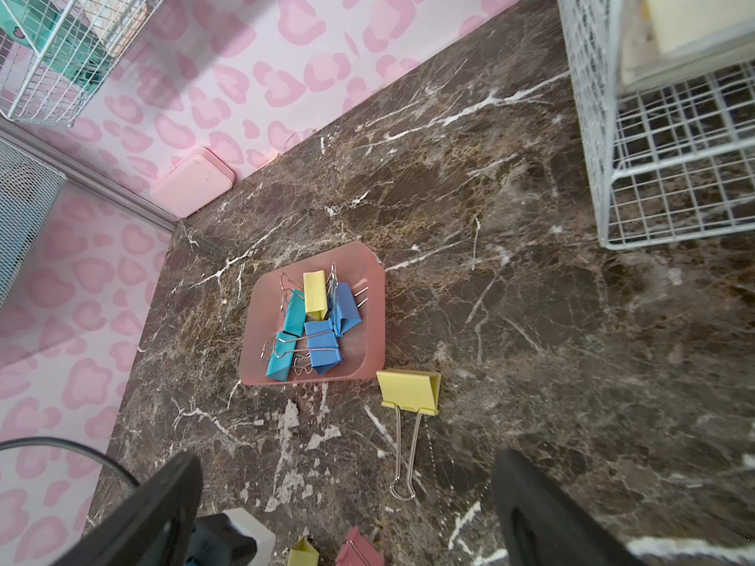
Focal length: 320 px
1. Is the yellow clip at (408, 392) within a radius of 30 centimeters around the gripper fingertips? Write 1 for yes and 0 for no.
1
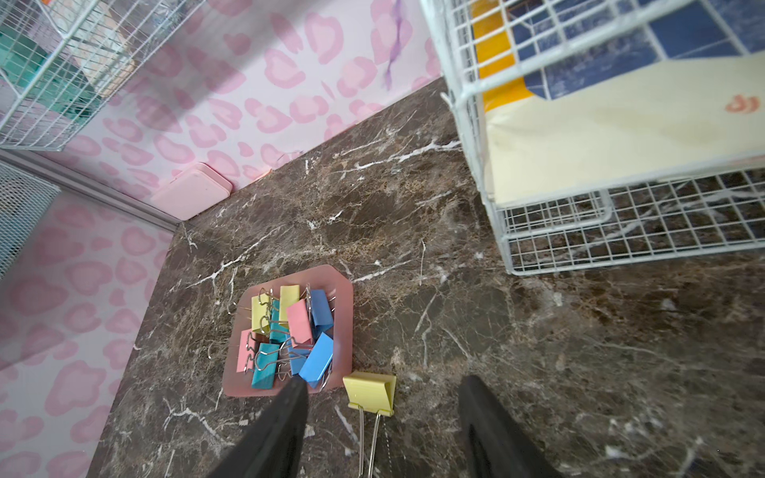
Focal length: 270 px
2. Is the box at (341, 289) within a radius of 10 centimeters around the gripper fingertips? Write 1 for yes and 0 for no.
0
